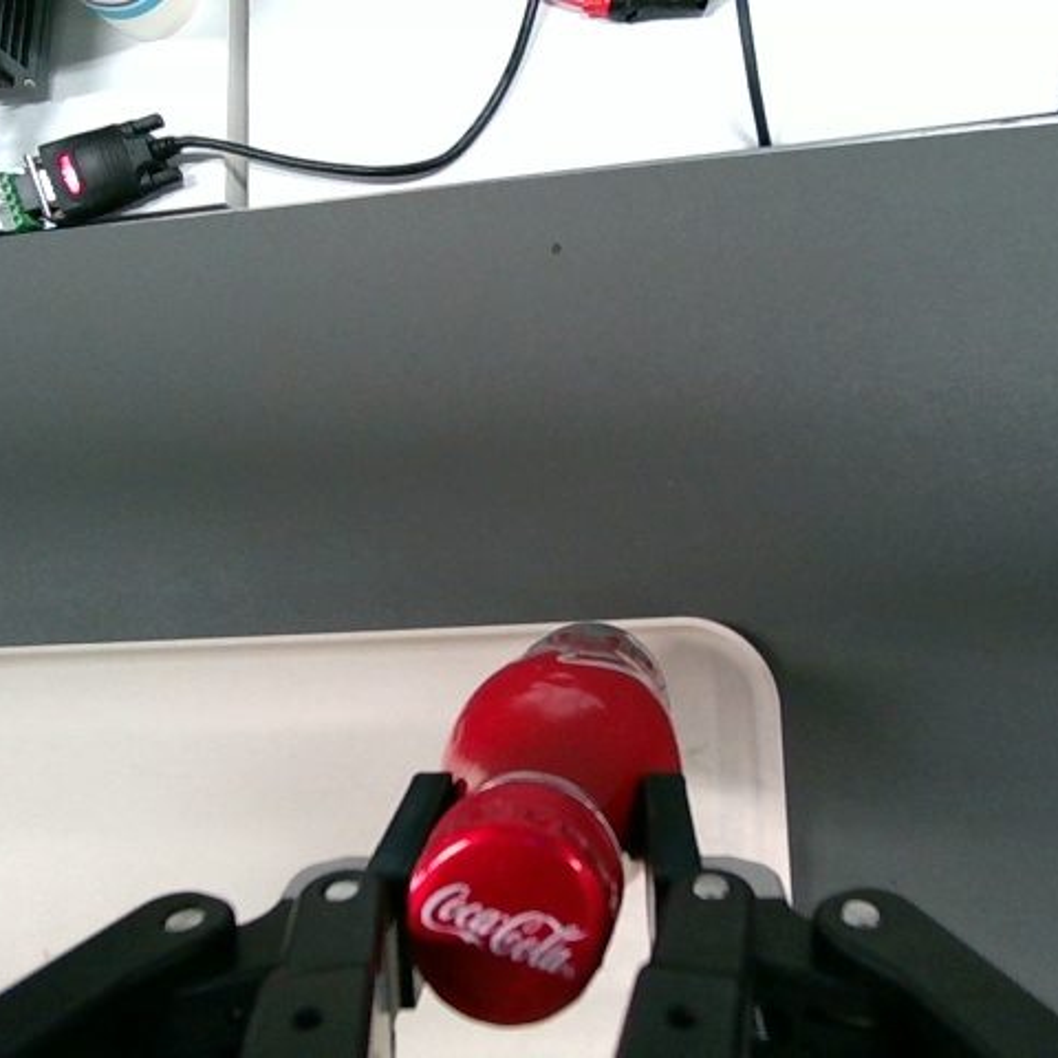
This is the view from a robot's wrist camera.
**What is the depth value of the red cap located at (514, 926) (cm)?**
10.7 centimeters

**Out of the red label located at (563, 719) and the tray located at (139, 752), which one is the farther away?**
The tray

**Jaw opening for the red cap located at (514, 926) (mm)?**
26 millimeters

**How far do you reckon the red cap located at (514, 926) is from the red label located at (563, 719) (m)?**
0.052 meters

